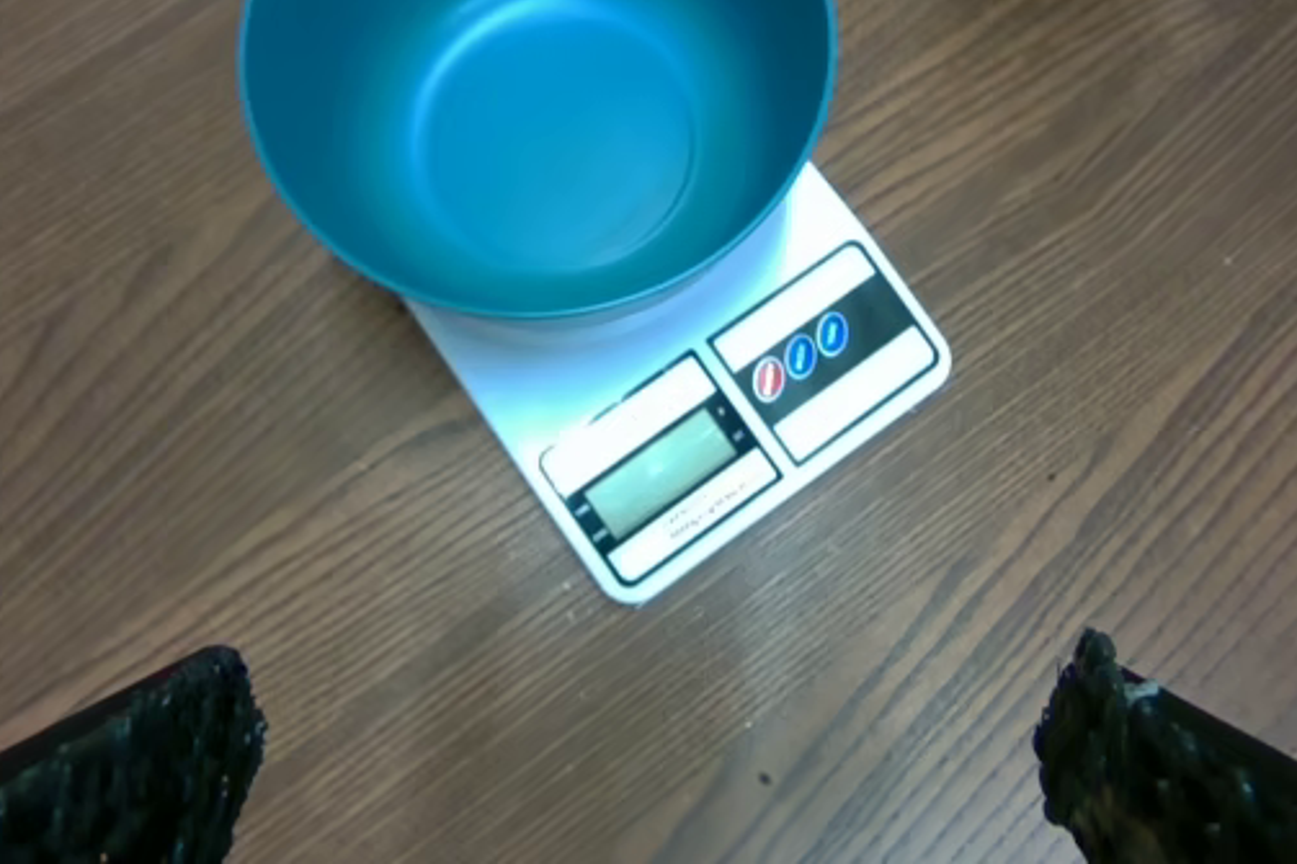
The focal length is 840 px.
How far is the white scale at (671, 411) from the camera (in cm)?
30.4
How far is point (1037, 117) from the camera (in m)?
0.341
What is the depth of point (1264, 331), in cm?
32.3
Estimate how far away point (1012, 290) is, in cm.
32.6
